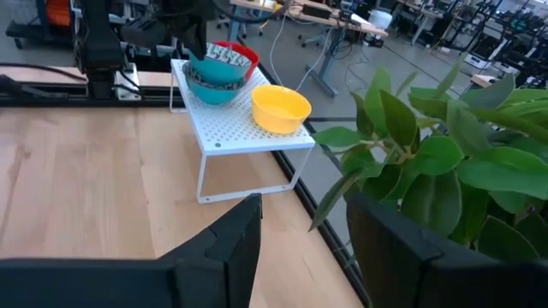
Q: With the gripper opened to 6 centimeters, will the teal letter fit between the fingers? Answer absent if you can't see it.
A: absent
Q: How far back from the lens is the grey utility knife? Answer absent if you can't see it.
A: absent
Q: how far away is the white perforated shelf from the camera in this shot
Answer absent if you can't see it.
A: Close to 51.5 centimeters.
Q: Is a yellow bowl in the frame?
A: Yes.
